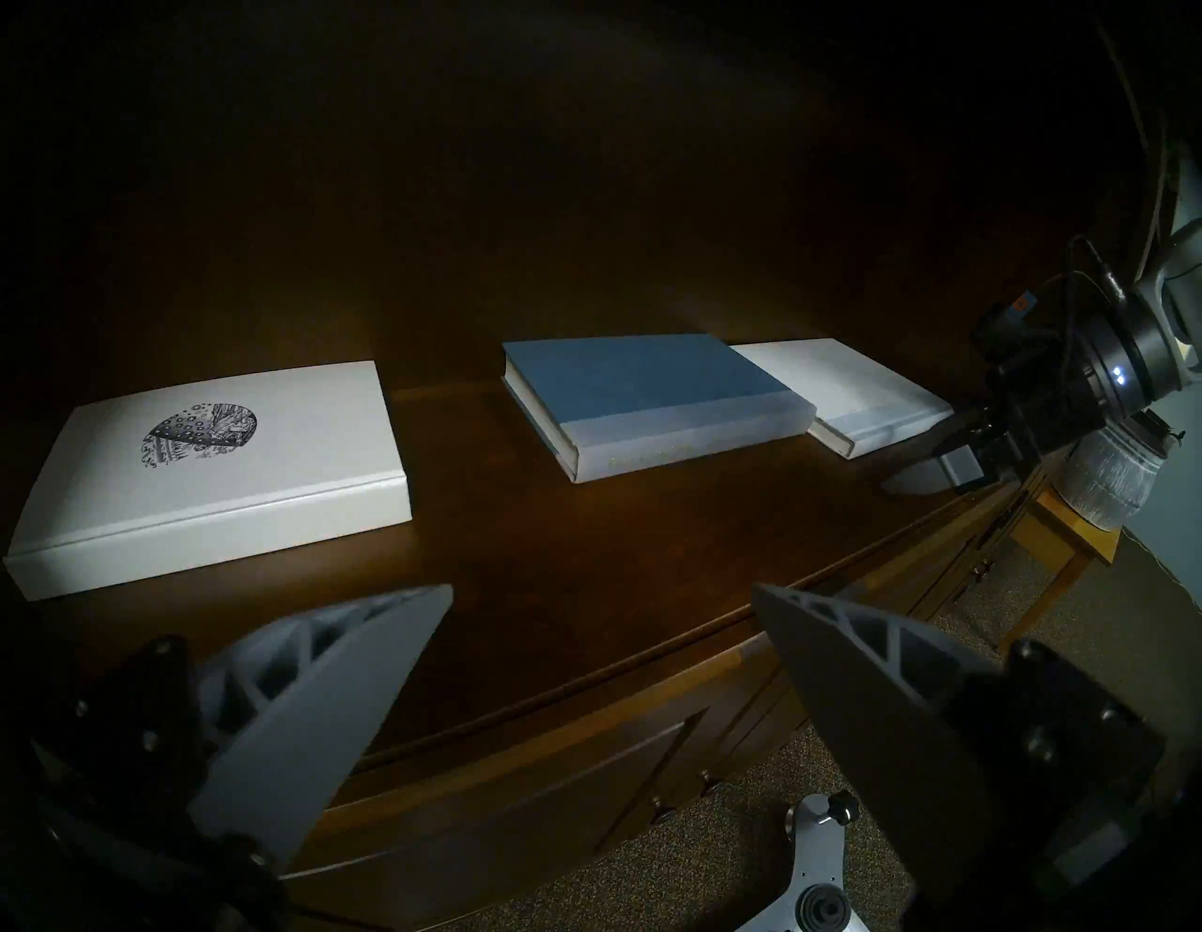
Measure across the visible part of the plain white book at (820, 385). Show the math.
Physical size ≈ 20.5 cm
Opposite edges: (747, 344), (910, 437)
Apparent size = sqrt((910 - 747)^2 + (437 - 344)^2) = 188 px
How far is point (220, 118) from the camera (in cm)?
20.5
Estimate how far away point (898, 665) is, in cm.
6.5
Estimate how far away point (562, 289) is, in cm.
39.2
